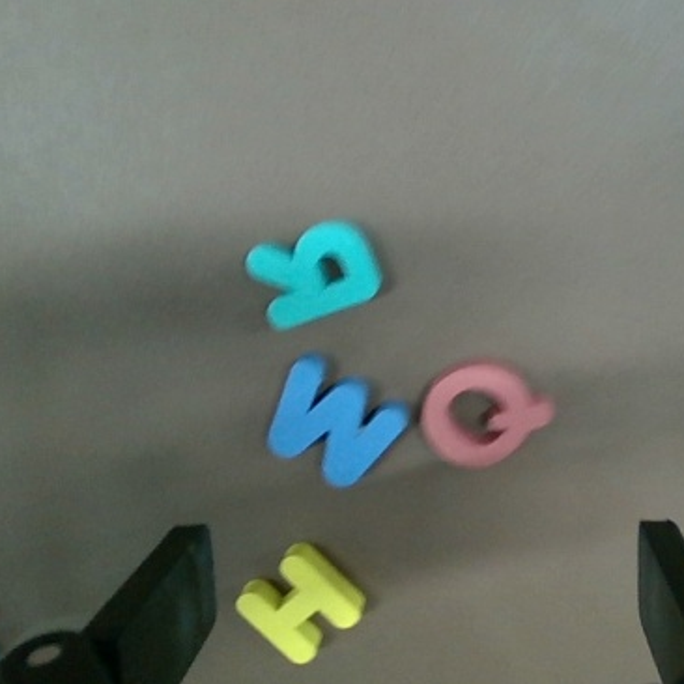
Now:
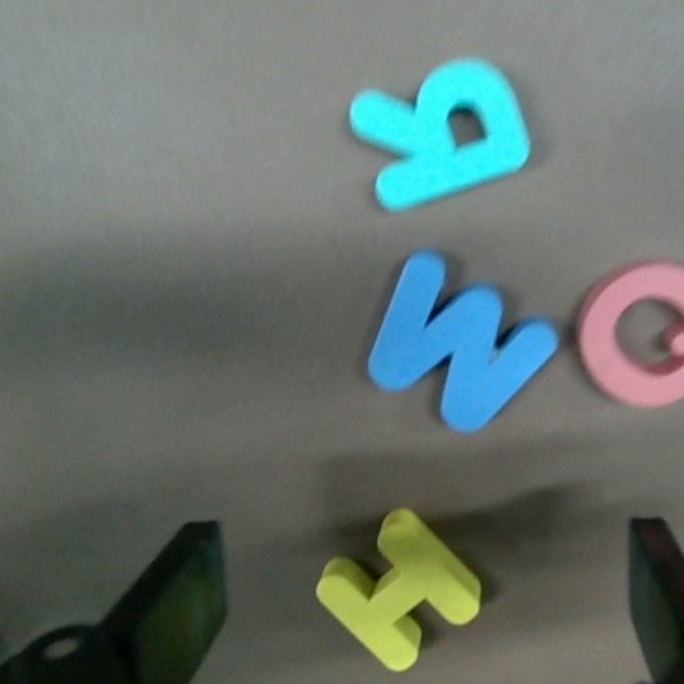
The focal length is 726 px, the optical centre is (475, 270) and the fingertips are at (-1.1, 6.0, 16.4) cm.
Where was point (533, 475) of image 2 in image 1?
[396, 517]
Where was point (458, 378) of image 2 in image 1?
[335, 448]
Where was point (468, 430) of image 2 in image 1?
[344, 485]
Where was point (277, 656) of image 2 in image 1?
[210, 655]
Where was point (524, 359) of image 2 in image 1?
[382, 434]
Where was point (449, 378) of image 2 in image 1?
[328, 448]
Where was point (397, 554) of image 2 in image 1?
[296, 576]
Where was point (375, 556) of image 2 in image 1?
[280, 578]
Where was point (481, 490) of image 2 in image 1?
[358, 528]
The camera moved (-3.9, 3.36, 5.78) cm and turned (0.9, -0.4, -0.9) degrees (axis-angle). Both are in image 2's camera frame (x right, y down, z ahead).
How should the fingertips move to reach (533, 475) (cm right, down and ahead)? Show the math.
Same point in image 1: (396, 517)
Lens distortion: small
Corrected for the turn = (396, 517) rotated by (-0.9, 0.4, 0.9) degrees = (397, 528)
Shift in x = 397 - 533 = -136 px
Pixels from centre = 397 - 475 = -78 px
Depth = (focal length * move right - pixels from centre * move ahead) / shift = (726 * (-3.9) - (-78) * 5.78) / (-136) = (-2831.4 - (-450.84)) / (-136) = -2380.56 / (-136) = 17.5 cm
Right of the camera = (x - centre x) * depth / focal length = (533 - 475) * 17.5 / 726 = 1.4 cm
Down from the camera = (y - centre y) * depth / focal length = (475 - 270) * 17.5 / 726 = 4.9 cm
From the fingertips = (right, down, depth) - fingertips = (1.4, 4.9, 17.5) - (-1.1, 6.0, 16.4) = (2.5, -1.1, 1.1) cm
Between the fingers? maybe
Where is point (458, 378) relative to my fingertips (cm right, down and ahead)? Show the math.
Same point in image 1: (335, 448)
Lens distortion: small
Corrected for the turn = (335, 448) rotated by (-0.9, 0.4, 0.9) degrees = (337, 458)
Shift in x = 337 - 458 = -121 px
Pixels from centre = 337 - 475 = -138 px
Depth = (focal length * move right - pixels from centre * move ahead) / shift = (726 * (-3.9) - (-138) * 5.78) / (-121) = (-2831.4 - (-797.64)) / (-121) = -2033.76 / (-121) = 16.8 cm
Right of the camera = (x - centre x) * depth / focal length = (458 - 475) * 16.8 / 726 = -0.4 cm
Down from the camera = (y - centre y) * depth / focal length = (378 - 270) * 16.8 / 726 = 2.5 cm
From the fingertips = (right, down, depth) - fingertips = (-0.4, 2.5, 16.8) - (-1.1, 6.0, 16.4) = (0.7, -3.5, 0.4) cm
Between the fingers? no
